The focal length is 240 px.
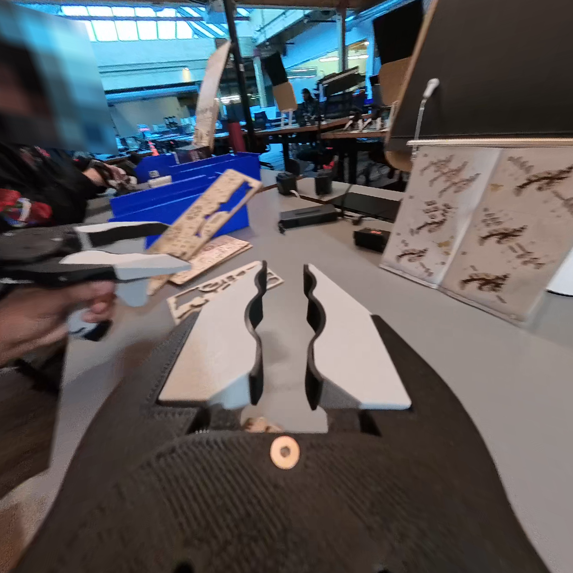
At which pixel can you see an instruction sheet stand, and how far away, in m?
[480, 223], 0.271 m

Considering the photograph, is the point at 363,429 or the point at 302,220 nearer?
the point at 363,429

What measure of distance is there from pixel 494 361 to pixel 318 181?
60.8 centimetres

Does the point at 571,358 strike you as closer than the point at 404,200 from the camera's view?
Yes

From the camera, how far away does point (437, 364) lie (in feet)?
0.762

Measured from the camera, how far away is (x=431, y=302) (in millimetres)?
300

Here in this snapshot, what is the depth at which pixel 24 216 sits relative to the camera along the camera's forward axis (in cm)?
77.0

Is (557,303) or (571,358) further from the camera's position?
(557,303)

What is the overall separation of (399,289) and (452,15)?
343 millimetres

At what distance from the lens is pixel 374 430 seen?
0.202 ft

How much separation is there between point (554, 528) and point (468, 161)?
31.6 centimetres

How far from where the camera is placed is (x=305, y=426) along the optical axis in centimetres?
20.4

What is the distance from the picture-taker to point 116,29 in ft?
15.346

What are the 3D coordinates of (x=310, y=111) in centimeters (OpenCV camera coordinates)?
(23.7, -174.6, 239.7)

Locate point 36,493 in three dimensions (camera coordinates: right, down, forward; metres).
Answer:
(-0.203, 0.168, 0.195)

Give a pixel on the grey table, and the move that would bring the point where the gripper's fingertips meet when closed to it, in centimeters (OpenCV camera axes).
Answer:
[434,356], offset (14.7, 8.4, 8.6)

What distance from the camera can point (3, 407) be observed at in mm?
1144

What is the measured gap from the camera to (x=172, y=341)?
0.081 metres

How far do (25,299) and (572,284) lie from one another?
0.576 metres
